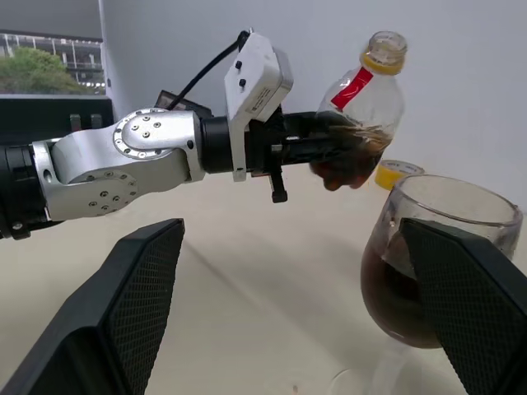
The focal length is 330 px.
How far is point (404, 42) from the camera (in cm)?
22.5
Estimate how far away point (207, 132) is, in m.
0.25
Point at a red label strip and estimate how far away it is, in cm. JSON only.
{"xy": [363, 77], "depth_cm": 24.0}
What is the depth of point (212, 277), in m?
0.34
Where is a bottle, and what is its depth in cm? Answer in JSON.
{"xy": [361, 109], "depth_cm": 25.1}
